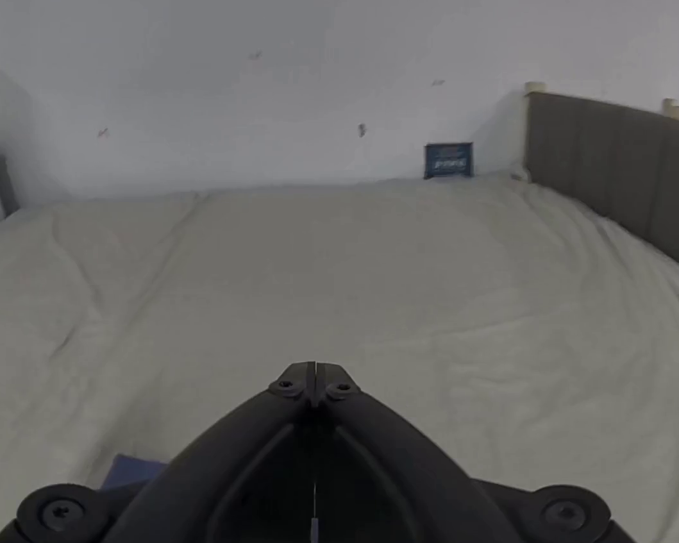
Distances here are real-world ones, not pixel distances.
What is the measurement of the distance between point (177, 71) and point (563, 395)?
134.6 centimetres

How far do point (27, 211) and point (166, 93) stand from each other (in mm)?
749

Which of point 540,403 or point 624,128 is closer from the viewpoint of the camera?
point 540,403

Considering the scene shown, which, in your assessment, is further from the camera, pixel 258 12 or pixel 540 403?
pixel 258 12

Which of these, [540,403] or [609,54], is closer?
[540,403]

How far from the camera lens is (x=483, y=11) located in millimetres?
964

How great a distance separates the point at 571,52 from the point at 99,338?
1.65 m

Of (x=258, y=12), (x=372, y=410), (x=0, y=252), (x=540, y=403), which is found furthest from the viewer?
(x=258, y=12)

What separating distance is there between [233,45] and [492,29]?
898 millimetres

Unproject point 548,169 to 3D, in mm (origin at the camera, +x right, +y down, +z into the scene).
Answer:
(647, -287, 974)

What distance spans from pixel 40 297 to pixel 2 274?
23.4 cm

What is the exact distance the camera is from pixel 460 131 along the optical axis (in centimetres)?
117.4

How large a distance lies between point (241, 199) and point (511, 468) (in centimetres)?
99.1

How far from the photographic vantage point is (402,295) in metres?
0.61

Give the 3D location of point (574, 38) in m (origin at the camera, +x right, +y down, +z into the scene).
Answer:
(0.917, -0.824, 0.994)

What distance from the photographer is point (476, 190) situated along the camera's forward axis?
103.7 cm

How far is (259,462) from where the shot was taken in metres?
0.07

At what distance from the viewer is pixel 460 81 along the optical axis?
1.09 m

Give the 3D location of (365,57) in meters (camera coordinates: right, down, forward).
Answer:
(0.094, -0.690, 1.044)

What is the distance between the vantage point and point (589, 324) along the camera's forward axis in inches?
18.94

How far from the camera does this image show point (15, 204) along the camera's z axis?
4.079ft

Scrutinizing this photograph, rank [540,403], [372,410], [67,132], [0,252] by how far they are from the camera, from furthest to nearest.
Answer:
[67,132], [0,252], [540,403], [372,410]

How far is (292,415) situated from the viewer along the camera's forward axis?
0.290 feet
